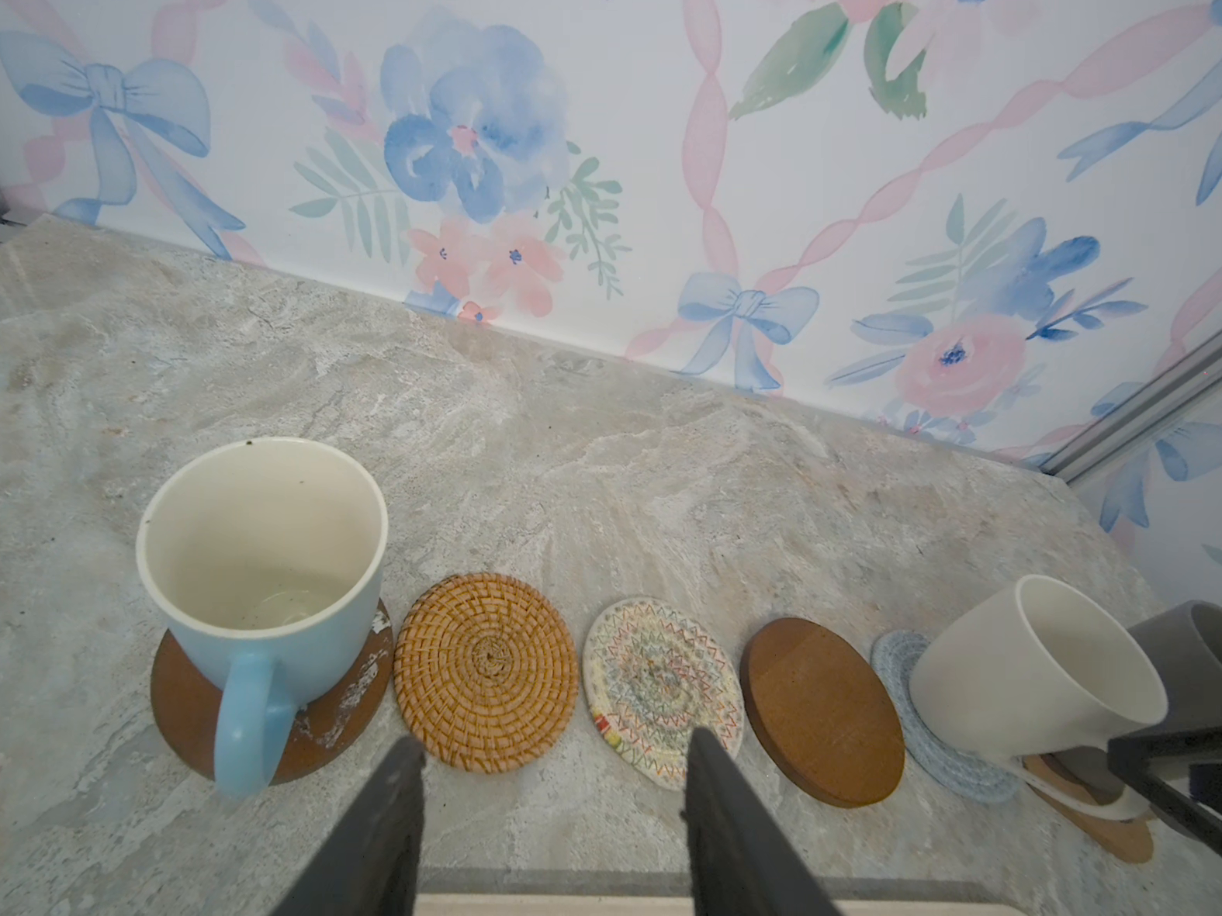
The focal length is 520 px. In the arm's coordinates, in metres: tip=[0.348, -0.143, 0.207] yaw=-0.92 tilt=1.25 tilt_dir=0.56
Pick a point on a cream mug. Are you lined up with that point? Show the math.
Cream mug: at (1006, 670)
Spot straight below the gripper: (419, 911)
Error right in the image ≈ 0.308 m
Error up in the image ≈ 0.097 m
Image right, in the arm's axes = (cos(yaw), sin(yaw)) = (cos(-0.92), sin(-0.92)) = (0.606, -0.796)
Image up, in the arm's axes = (-sin(yaw), cos(yaw)) = (0.796, 0.606)
Move = error right × image right + error up × image up = 0.308 × (0.606, -0.796) + 0.097 × (0.796, 0.606) = (0.264, -0.186) m
Target = tip + move = (0.348, -0.143) + (0.264, -0.186) = (0.612, -0.329) m
Distance to move = √(0.264² + (-0.186)²) = 0.323 m
Lined up (within 0.02 m)? 0.323 ≥ 0.02, so no
